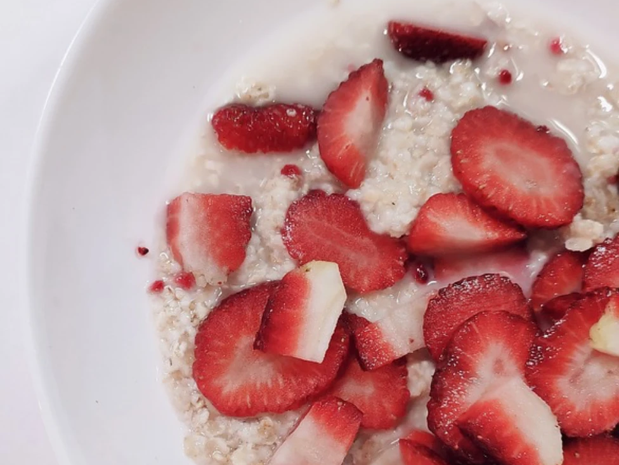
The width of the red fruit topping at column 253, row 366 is 3.2 cm.
